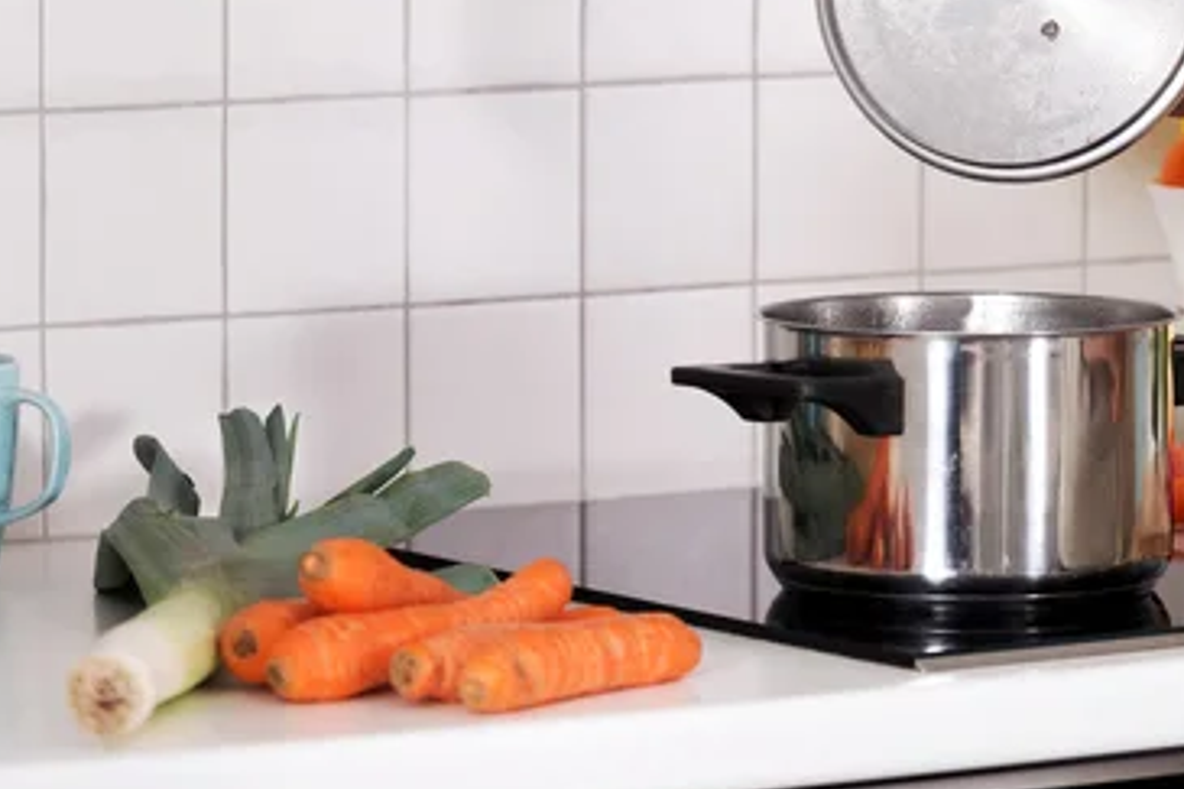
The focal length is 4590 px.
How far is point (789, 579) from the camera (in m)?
2.27
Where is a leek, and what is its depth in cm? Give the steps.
Pixel: (235, 556)
Opposite edges: (69, 676), (459, 462)
Size in pixels = √((459 - 69)² + (676 - 462)²) = 445 px
Actual size ≈ 21.5 cm
Depth = focal length · actual size / size in pixels = 4590 · 21.5 / 445 = 221.8 cm
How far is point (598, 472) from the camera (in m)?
2.68
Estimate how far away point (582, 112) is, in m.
2.66
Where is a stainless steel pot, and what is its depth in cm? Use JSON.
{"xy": [971, 443], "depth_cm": 219.1}
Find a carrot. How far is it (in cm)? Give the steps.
Pixel: (394, 628)
Opposite edges: (267, 680), (569, 579)
Size in pixels = √((569 - 267)² + (680 - 579)²) = 318 px
Actual size ≈ 14.5 cm
Depth = focal length · actual size / size in pixels = 4590 · 14.5 / 318 = 209.3 cm
